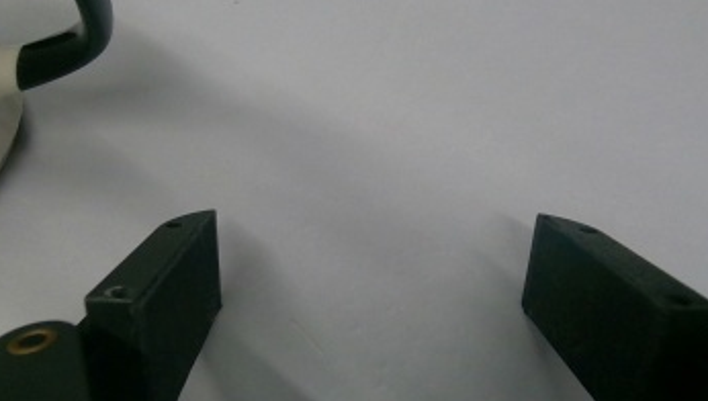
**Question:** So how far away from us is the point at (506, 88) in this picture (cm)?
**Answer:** Close to 13.9 cm.

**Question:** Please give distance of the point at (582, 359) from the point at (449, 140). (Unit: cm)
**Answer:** approx 6.9 cm

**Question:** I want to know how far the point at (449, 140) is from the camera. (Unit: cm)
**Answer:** Somewhere near 12.8 cm.

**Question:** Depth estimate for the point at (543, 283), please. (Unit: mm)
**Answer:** 85 mm or so.

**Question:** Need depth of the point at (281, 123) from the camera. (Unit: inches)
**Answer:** About 5.1 in.

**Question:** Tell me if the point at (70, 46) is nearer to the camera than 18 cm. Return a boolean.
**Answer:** True

